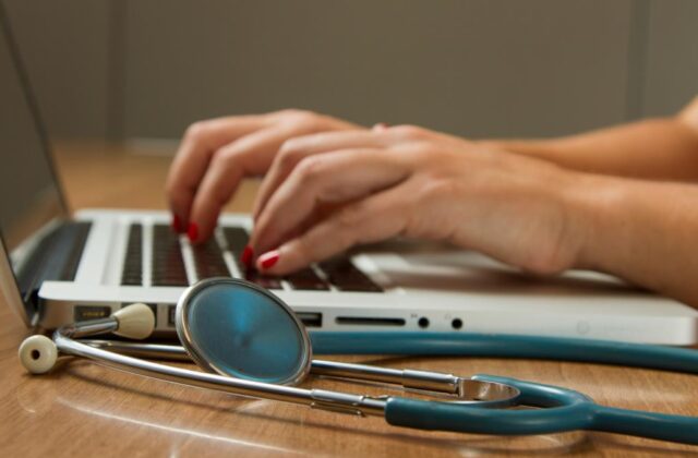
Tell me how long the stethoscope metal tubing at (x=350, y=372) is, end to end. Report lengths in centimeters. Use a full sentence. Judging from the image, the stethoscope metal tubing at (x=350, y=372) is about 13.7 cm long.
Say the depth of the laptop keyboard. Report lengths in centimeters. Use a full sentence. From where the picture was taken, the laptop keyboard is about 68.8 cm away.
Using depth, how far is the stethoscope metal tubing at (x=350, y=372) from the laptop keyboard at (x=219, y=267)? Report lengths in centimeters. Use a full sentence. The 3D distance between the stethoscope metal tubing at (x=350, y=372) and the laptop keyboard at (x=219, y=267) comes to 19.5 cm.
